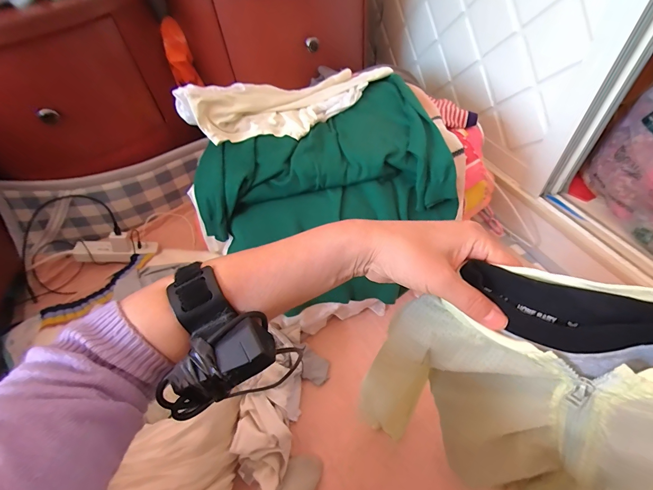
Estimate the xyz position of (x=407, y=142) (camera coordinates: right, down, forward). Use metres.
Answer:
(0.142, -0.181, 0.575)

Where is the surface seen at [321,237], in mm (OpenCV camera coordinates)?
(-4, -5, 249)

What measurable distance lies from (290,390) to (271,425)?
84mm

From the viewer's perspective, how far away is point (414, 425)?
56.8 centimetres

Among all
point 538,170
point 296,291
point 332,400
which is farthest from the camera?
point 538,170

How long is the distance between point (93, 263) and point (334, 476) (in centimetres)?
77.6

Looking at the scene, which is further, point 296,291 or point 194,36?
point 194,36

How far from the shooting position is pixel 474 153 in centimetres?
66.0

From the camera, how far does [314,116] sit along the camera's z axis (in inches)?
24.30

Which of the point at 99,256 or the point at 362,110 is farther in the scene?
the point at 99,256

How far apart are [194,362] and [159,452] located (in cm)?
37.9

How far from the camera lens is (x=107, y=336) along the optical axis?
226mm

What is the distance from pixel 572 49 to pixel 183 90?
677 mm

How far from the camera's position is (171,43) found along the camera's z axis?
0.831 meters

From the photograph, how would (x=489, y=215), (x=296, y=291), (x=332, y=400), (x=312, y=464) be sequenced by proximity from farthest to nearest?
(x=489, y=215) → (x=332, y=400) → (x=312, y=464) → (x=296, y=291)

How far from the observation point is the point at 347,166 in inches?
22.74

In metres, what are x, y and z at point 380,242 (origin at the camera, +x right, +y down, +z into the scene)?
(0.040, -0.002, 0.241)

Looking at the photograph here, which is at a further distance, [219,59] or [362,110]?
[219,59]

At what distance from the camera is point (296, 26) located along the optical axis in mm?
851

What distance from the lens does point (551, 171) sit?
0.703 m

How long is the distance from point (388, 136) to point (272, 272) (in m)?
0.441

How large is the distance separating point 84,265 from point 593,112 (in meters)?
1.206

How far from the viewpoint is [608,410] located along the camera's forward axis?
200mm
